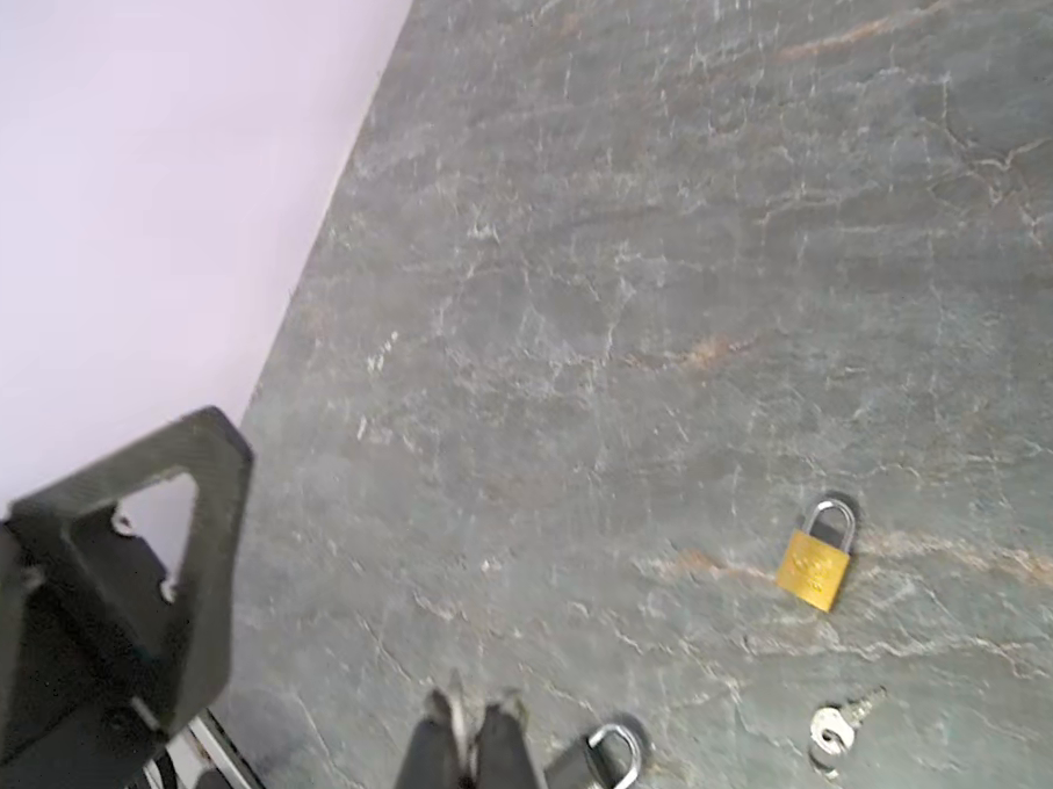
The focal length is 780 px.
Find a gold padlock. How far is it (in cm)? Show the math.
Position in the image: (815, 561)
Edges: (801, 599), (840, 499)
Size in the image = √((840 − 801)² + (599 − 499)²) = 107 px
Physical size ≈ 4.4 cm
Distance = focal length × physical size / size in the image = 780 × 4.4 / 107 = 32.1 cm
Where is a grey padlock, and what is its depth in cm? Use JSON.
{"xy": [583, 788], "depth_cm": 36.4}
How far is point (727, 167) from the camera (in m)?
0.442
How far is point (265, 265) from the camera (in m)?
0.728
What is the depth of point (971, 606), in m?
0.300
